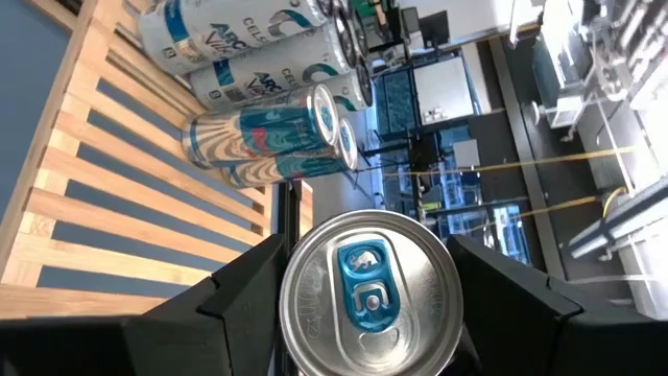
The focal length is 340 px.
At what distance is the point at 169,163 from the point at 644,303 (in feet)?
13.92

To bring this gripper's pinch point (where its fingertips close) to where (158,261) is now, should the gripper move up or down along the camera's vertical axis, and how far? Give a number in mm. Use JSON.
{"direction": "down", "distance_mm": 36}

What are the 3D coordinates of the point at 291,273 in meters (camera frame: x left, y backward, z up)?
(0.013, -0.094, -0.023)

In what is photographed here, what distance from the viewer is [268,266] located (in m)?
0.09

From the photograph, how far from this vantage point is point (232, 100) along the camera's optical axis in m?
0.32

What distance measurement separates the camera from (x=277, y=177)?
1.074ft

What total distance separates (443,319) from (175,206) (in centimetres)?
26.0

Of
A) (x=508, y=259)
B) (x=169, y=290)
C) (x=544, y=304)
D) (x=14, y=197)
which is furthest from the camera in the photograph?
(x=169, y=290)

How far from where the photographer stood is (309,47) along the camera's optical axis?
10.90 inches

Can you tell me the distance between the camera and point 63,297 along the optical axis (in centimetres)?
20.0

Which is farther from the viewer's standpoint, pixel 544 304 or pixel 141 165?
pixel 141 165

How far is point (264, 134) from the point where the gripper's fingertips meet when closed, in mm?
187

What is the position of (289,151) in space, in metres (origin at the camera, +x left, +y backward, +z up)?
(0.040, -0.285, 0.033)

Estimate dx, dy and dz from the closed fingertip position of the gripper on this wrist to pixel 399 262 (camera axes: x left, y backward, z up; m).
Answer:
(-0.008, 0.012, -0.002)

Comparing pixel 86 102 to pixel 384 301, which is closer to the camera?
pixel 384 301

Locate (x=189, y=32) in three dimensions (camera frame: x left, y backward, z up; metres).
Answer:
(0.112, -0.253, 0.119)

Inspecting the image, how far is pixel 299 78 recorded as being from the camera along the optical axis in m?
0.30

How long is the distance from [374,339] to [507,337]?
0.03 meters

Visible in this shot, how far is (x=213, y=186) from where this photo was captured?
1.102 feet

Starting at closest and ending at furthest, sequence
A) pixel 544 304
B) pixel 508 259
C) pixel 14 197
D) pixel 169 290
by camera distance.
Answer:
pixel 544 304 → pixel 508 259 → pixel 14 197 → pixel 169 290

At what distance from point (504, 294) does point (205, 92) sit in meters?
0.30

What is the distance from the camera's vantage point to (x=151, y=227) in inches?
10.39

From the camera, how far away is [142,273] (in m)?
0.25

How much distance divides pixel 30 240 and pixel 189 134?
136 mm

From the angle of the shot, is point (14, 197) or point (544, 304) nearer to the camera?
point (544, 304)

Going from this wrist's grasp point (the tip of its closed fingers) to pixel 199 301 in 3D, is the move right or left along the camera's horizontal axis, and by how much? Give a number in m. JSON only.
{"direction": "left", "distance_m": 0.036}

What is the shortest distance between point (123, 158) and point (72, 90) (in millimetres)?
54
